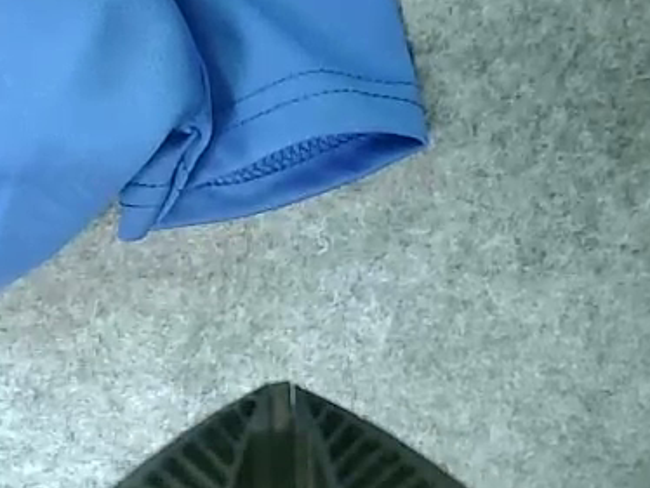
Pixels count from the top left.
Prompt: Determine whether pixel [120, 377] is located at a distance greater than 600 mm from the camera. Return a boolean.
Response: False

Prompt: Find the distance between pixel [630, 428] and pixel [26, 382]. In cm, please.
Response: Approximately 18.0 cm.

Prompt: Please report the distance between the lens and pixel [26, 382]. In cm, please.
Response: Approximately 23.7 cm.

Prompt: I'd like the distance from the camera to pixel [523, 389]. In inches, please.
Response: Approximately 8.9 in.

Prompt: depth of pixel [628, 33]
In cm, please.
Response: Approximately 20.6 cm.

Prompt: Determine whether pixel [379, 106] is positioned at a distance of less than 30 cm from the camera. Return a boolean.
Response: True

